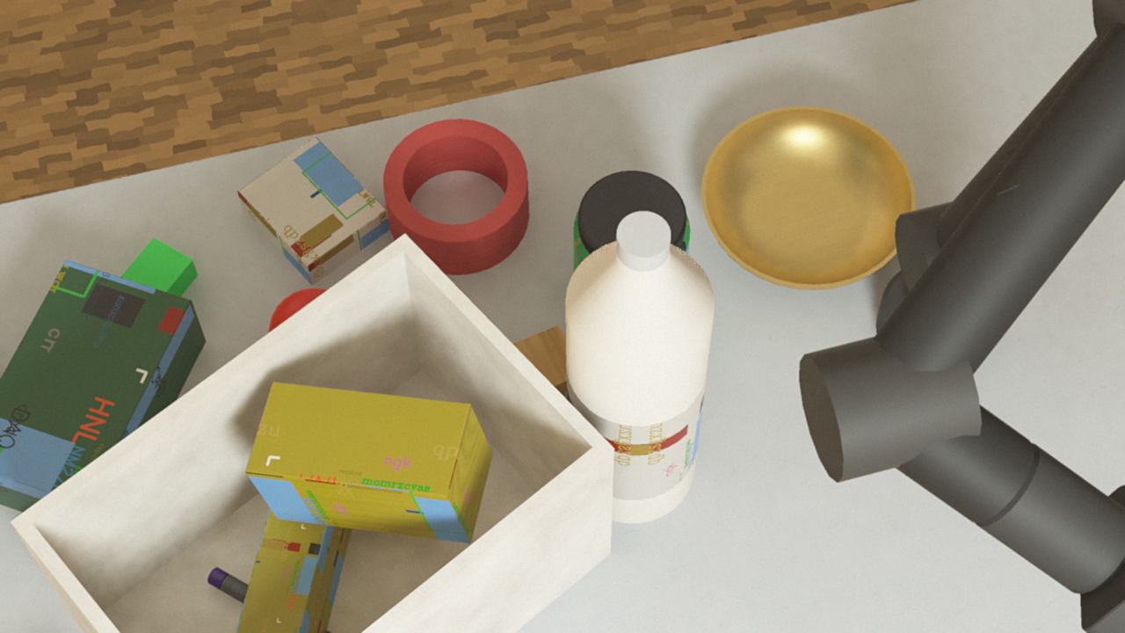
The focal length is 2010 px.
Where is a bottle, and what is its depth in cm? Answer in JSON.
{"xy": [641, 361], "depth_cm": 116.0}
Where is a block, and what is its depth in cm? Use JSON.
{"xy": [162, 268], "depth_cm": 143.9}
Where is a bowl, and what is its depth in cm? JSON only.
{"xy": [806, 197], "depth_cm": 148.5}
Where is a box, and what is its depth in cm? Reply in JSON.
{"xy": [89, 376], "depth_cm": 135.4}
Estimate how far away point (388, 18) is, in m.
2.615
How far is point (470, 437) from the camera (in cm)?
122.2
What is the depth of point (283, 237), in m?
1.444
